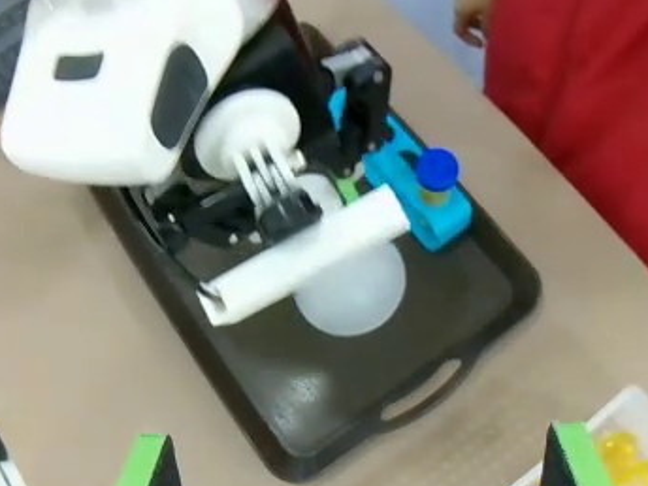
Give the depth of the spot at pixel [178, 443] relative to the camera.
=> ~23.2 inches
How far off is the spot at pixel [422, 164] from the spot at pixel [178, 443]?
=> ~12.8 inches
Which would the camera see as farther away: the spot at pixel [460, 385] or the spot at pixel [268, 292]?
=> the spot at pixel [460, 385]
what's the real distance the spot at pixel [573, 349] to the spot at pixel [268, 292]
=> ~16.6 inches
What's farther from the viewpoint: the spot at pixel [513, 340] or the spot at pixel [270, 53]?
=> the spot at pixel [513, 340]
